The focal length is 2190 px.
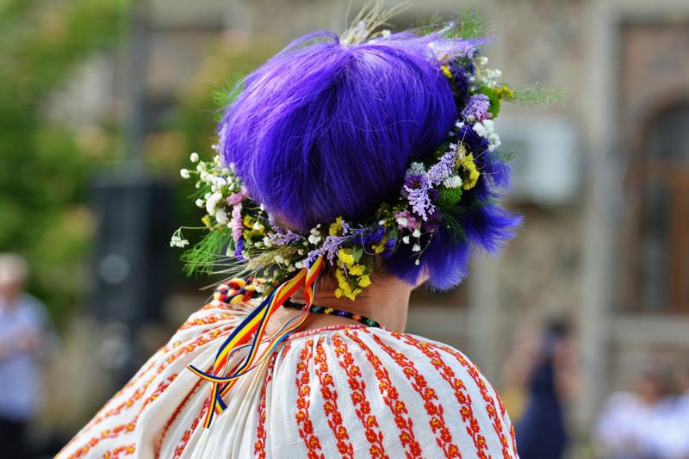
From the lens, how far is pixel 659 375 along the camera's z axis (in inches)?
632

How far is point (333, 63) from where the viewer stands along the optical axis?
3342 millimetres

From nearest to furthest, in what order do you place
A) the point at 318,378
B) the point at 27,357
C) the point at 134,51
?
the point at 318,378 < the point at 27,357 < the point at 134,51

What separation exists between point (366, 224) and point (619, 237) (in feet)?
63.7

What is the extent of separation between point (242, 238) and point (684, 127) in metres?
19.1

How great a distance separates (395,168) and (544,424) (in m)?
8.30

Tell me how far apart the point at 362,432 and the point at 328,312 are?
1.10ft

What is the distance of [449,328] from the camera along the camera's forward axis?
75.8 ft

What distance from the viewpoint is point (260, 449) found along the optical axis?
3.17 m

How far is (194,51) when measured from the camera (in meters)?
24.7

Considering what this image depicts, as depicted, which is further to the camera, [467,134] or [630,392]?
[630,392]

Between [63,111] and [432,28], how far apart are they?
875 inches

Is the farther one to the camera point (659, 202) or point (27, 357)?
point (659, 202)

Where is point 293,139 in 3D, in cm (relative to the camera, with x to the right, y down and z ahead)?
(-8, -13, 325)

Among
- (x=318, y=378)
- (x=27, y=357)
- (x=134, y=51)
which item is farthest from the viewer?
(x=134, y=51)

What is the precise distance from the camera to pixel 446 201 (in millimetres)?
3400

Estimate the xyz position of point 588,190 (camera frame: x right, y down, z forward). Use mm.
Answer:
(2526, -401, 22641)

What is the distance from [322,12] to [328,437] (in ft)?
67.7

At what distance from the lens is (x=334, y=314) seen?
340 cm

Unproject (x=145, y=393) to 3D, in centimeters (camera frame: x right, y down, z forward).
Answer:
(-33, 27, 364)

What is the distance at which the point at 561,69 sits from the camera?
73.9 feet

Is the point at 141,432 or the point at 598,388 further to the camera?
the point at 598,388

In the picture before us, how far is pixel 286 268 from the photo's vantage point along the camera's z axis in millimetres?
3506
